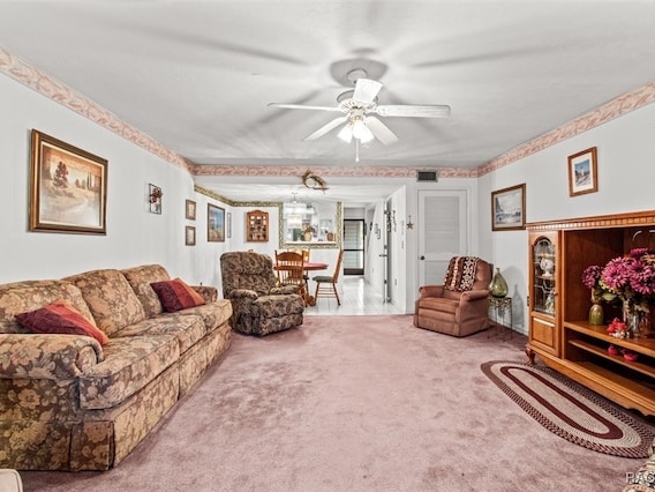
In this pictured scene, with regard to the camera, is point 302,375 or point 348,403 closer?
point 348,403

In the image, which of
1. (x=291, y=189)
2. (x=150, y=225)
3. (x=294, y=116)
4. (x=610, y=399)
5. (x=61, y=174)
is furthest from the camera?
(x=291, y=189)

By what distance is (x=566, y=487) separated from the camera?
5.15 ft

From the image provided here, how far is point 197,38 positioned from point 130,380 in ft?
6.62

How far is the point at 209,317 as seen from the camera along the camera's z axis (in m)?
3.15

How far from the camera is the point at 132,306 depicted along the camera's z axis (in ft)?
9.83

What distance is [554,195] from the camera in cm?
365

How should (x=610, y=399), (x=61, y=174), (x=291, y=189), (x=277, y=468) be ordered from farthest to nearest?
(x=291, y=189)
(x=61, y=174)
(x=610, y=399)
(x=277, y=468)

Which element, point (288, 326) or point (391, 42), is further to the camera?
point (288, 326)

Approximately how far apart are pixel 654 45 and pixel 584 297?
188cm

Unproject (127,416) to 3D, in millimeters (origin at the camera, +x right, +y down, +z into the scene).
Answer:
(-1093, 933, 1907)

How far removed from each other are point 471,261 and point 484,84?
2476 millimetres

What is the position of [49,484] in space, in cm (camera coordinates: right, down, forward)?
(-135, 116, 171)

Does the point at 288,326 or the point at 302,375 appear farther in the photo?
the point at 288,326

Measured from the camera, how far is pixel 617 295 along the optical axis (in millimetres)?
2430

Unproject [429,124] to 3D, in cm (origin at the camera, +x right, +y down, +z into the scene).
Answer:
(107, -126, 346)

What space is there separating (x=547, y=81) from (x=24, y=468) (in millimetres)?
4106

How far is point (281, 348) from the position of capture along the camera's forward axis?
148 inches

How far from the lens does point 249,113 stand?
3294mm

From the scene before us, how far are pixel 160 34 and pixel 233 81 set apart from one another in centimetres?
65

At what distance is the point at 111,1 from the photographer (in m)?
1.77

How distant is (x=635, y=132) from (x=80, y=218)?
4644mm

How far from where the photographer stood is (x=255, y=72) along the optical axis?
2.48 metres
